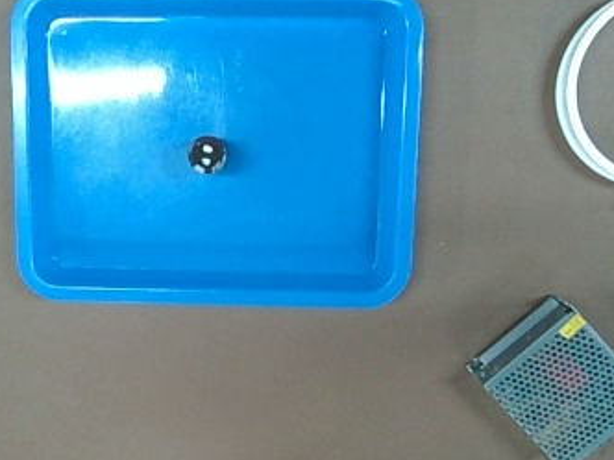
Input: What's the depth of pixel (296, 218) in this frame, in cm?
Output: 62.9
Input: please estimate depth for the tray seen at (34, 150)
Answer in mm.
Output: 589
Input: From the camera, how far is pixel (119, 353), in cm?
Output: 63.2
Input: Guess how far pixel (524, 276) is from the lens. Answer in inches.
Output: 25.7
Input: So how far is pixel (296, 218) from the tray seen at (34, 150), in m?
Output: 0.233
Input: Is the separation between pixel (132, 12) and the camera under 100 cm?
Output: Yes.
